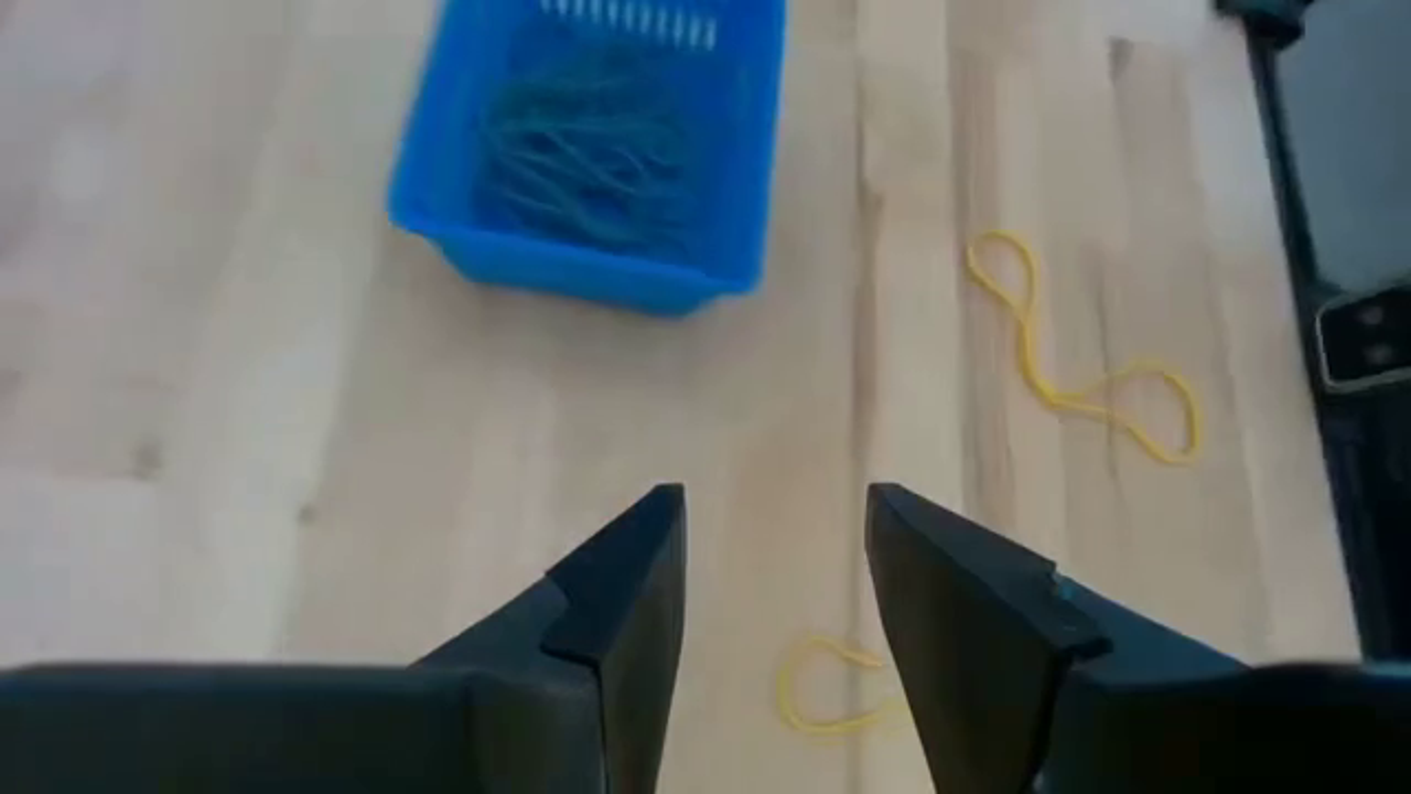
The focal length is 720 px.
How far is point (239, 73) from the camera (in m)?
0.269
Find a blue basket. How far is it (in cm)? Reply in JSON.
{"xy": [713, 40], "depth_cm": 30.1}
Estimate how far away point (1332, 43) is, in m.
0.411
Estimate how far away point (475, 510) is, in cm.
24.1
